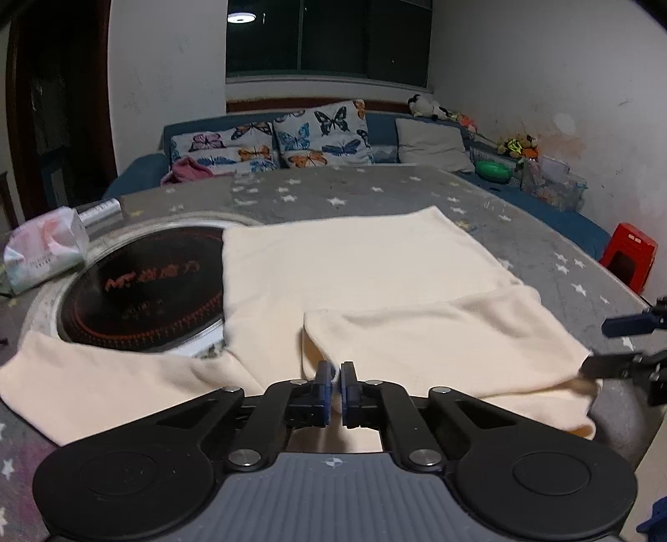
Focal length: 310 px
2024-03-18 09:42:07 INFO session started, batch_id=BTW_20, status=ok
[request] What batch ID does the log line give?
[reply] The batch ID is BTW_20.
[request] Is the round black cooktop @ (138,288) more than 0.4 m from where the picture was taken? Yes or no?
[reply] no
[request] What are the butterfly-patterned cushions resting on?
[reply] The butterfly-patterned cushions are on the blue sofa.
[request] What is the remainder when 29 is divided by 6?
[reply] The remainder is 5.
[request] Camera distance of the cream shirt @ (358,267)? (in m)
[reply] 0.28 m or so.
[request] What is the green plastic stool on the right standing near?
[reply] The plastic stool is red, not green, and it stands near the wall.
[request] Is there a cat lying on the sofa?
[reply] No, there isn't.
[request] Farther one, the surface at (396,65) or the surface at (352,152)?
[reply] The more distant is the surface at (396,65).
